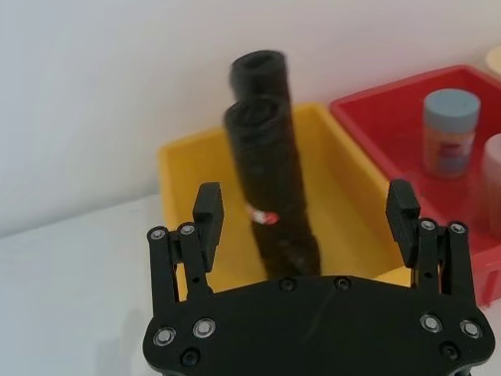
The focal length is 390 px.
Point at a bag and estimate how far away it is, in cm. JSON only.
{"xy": [272, 193], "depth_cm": 26.1}
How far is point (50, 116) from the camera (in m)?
0.360
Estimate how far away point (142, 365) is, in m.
0.295
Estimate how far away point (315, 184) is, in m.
0.430
